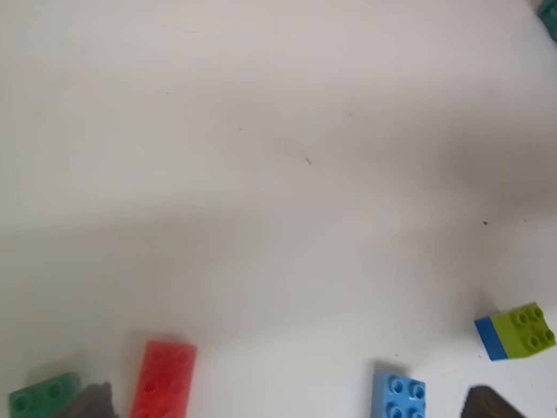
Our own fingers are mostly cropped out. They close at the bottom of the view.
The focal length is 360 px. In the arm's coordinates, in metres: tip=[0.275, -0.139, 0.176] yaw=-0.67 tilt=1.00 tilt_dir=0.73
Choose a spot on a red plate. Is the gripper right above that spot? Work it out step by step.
Red plate: at (159, 404)
Going straight down, the gripper lands at: (227, 410)
Offset right in the image: about -0.042 m
Offset up in the image: about 0.003 m
Image right, in the arm's axes = (cos(yaw), sin(yaw)) = (cos(-0.67), sin(-0.67)) = (0.784, -0.621)
Image up, in the arm's axes = (-sin(yaw), cos(yaw)) = (0.621, 0.784)
Move = offset right * image right + offset up * image up = -0.042 * (0.784, -0.621) + 0.003 * (0.621, 0.784) = (-0.031, 0.028) m
Target = tip + move = (0.275, -0.139) + (-0.031, 0.028) = (0.244, -0.111) m
Length of the move = sqrt((-0.031)^2 + 0.028^2) = 0.042 m
Lined up (within 0.02 m)? 0.042 >= 0.02, so no
